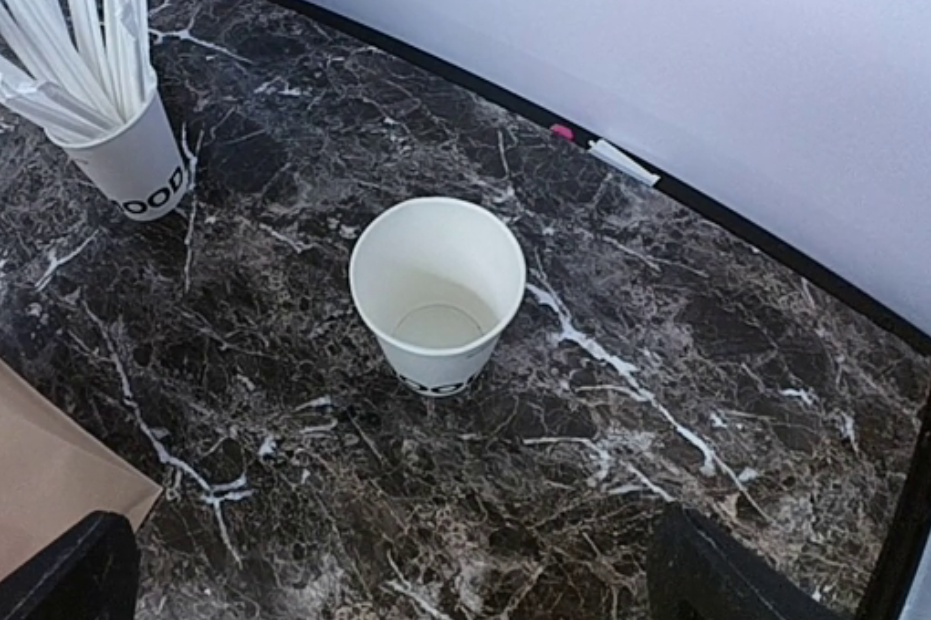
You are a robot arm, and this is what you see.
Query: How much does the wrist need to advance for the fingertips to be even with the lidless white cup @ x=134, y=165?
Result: 13.0 in.
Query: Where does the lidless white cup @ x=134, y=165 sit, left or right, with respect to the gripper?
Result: Left.
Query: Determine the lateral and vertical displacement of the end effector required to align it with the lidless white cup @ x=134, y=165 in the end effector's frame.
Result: Left by 7.1 in, down by 1.7 in.
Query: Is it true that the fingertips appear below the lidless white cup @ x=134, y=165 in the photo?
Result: Yes.
